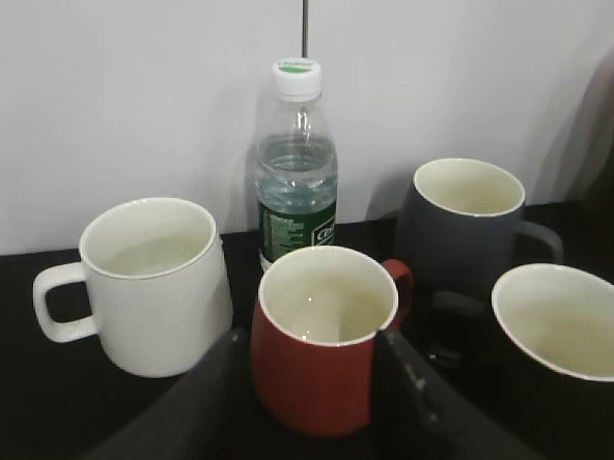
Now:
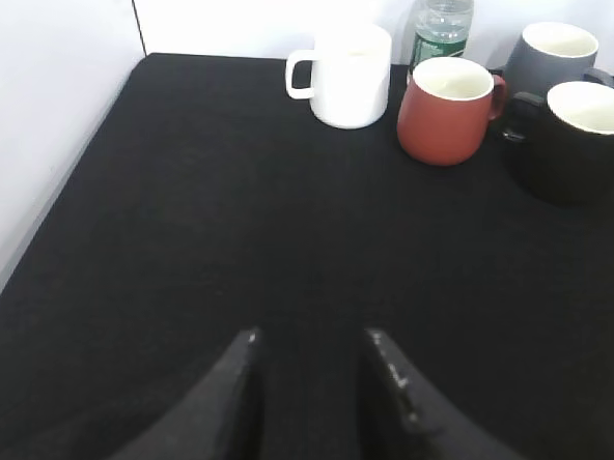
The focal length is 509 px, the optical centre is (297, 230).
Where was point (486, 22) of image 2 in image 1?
[357, 159]
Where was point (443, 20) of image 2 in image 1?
[295, 184]
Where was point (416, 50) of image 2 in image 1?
[263, 223]
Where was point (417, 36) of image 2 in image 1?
[261, 206]
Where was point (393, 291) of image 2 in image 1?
out of view
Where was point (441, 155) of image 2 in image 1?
[336, 427]
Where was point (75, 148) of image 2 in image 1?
out of view
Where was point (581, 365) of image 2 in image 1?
out of view
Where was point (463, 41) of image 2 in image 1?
[331, 205]
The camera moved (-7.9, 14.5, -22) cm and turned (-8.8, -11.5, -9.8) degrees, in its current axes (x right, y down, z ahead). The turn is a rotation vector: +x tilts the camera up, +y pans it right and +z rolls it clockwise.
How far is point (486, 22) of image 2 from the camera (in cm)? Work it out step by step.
Same point in image 1: (357, 159)
Lens distortion: small
With the camera's turn undone = (357, 159) rotated by (8.8, 11.5, 9.8) degrees = (488, 93)
Disparity in y = 93 - 22 = 71 px
Pixels from centre = 93 - 230 = -137 px
Depth = (focal length × move down - pixels from centre × move ahead) / disparity = (509 × 14.5 - (-137) × (-22)) / 71 = (7380.5 - 3014) / 71 = 4366.5 / 71 = 61.5 cm
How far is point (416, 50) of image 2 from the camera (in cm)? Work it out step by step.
Same point in image 1: (263, 223)
Lens distortion: small
With the camera's turn undone = (263, 223) rotated by (8.8, 11.5, 9.8) degrees = (374, 147)
Disparity in y = 147 - 50 = 97 px
Pixels from centre = 147 - 230 = -83 px
Depth = (focal length × move down - pixels from centre × move ahead) / disparity = (509 × 14.5 - (-83) × (-22)) / 97 = (7380.5 - 1826) / 97 = 5554.5 / 97 = 57.3 cm
